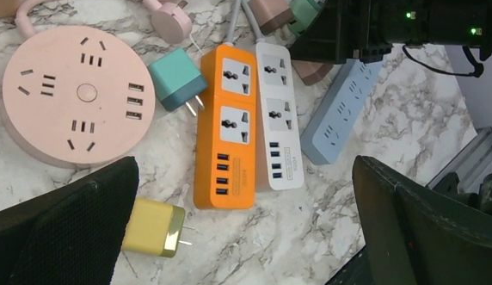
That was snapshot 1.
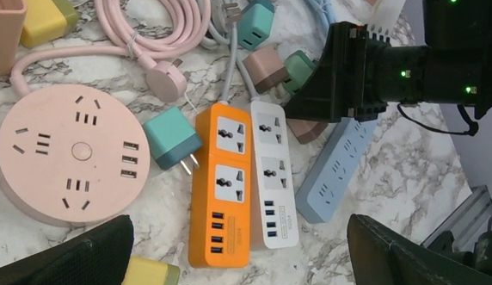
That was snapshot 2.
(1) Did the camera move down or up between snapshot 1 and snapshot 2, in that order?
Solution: Up
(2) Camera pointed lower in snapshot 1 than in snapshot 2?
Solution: Yes
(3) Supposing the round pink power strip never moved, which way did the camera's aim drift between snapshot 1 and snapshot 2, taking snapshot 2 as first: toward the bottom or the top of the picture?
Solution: The bottom
